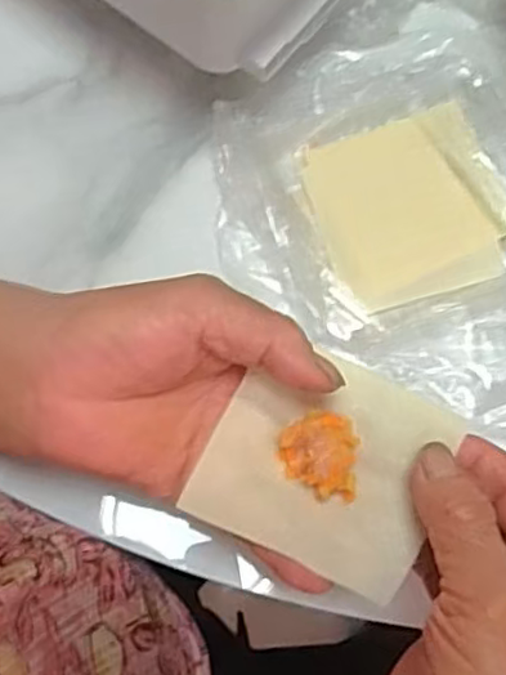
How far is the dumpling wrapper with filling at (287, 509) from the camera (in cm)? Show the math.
Endpoints: (208, 438), (423, 541)
True span: about 8.6 cm
Span in pixels = sqrt((423 - 208)^2 + (541 - 438)^2) = 238 px
Focal length: about 780 px
Distance = focal length * true span / span in pixels = 780 * 8.6 / 238 = 28.2 cm
